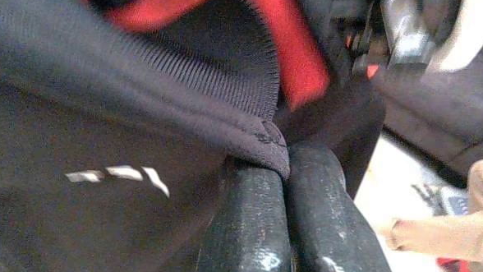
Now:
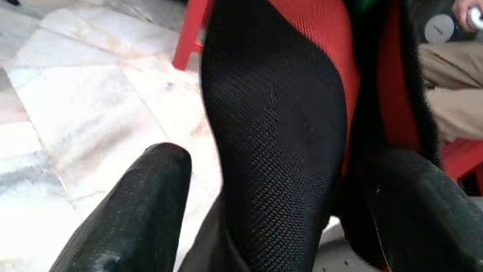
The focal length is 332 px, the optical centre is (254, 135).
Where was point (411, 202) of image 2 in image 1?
on the gripper
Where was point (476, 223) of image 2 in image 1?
on the gripper
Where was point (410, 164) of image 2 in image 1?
on the gripper
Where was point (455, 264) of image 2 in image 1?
on the gripper
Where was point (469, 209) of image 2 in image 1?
on the gripper
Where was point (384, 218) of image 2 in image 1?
on the gripper
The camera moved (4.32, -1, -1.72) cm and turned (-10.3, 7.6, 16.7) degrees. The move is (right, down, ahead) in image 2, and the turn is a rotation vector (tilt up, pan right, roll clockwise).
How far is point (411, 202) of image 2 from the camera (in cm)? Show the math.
Same point in image 1: it moves with the camera, so can't triangulate
Estimated depth ≈ 7.4 cm
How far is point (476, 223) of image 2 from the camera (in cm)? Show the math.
Same point in image 1: it moves with the camera, so can't triangulate
Estimated depth ≈ 6.1 cm
